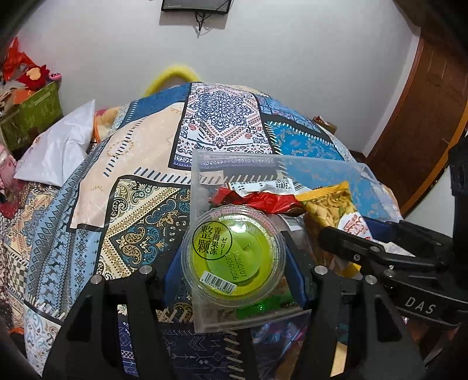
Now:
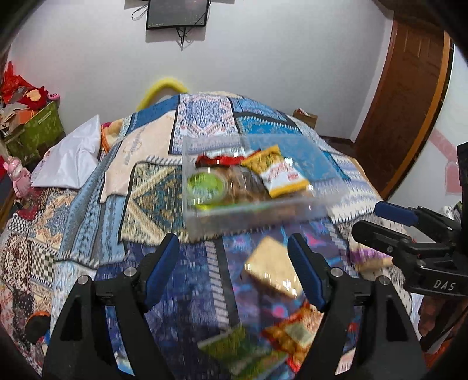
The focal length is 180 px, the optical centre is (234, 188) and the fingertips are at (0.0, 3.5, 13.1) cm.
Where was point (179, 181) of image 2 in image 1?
[182, 214]
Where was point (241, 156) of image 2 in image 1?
[291, 194]
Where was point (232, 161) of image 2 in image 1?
[278, 203]
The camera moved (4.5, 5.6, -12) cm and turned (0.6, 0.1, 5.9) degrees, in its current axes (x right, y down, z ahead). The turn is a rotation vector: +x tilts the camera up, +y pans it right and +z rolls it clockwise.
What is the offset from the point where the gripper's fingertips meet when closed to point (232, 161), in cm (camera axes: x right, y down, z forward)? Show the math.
Match in image 1: (278, 203)
Lens distortion: small
With the camera's turn undone = (278, 203) rotated by (-0.6, -0.1, -5.9) degrees = (279, 200)
Shift in x = 279 - 232 = 47 px
Pixels from centre = 279 - 234 = 45 px
Depth = (focal length * move right - pixels from centre * move ahead) / shift = (180 * 4.5 - 45 * (-12)) / 47 = (810 - (-540)) / 47 = 1350 / 47 = 28.7 cm
Right of the camera = (x - centre x) * depth / focal length = (232 - 234) * 28.7 / 180 = -0.3 cm
Down from the camera = (y - centre y) * depth / focal length = (161 - 188) * 28.7 / 180 = -4.3 cm
From the fingertips = (right, down, depth) - fingertips = (-0.3, -4.3, 28.7) - (0.0, 3.5, 13.1) = (-0.3, -7.8, 15.6) cm
Between the fingers? no
